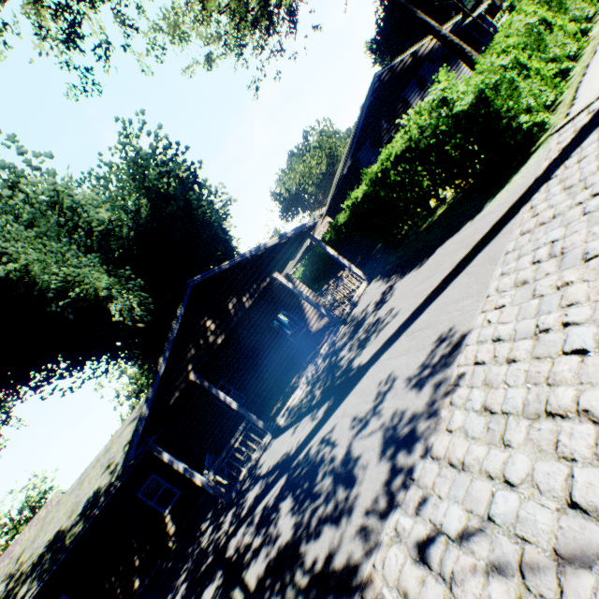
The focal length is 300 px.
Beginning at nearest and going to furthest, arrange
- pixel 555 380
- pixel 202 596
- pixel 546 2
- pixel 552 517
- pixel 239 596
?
pixel 552 517
pixel 555 380
pixel 239 596
pixel 202 596
pixel 546 2

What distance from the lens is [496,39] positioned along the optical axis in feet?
30.8

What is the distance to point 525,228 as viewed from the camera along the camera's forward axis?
17.8 ft

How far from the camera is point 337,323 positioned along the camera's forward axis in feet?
41.3

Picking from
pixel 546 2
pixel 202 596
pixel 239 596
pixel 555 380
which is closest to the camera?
pixel 555 380

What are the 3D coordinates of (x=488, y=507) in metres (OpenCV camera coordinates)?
(1.77, 1.96, 2.82)

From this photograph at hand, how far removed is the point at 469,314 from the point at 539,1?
10742 millimetres

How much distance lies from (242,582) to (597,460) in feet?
22.0

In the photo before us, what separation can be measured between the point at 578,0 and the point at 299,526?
54.7 ft

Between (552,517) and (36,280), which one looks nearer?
(552,517)

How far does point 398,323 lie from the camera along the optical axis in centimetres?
770

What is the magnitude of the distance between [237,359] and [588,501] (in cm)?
1491

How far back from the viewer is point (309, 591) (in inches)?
167

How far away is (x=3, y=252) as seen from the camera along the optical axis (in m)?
16.2

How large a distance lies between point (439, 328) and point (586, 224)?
2627mm

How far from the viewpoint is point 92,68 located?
10773 mm

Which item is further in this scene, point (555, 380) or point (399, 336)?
point (399, 336)

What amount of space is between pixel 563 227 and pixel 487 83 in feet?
16.0

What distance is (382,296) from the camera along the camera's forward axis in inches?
412

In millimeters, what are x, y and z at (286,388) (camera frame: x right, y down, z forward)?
(-572, 4045, 13555)

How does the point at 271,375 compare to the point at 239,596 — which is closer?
the point at 239,596

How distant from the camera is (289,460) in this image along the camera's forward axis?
806cm

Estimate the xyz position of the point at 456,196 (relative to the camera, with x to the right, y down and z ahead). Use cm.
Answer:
(554, -366, 1059)
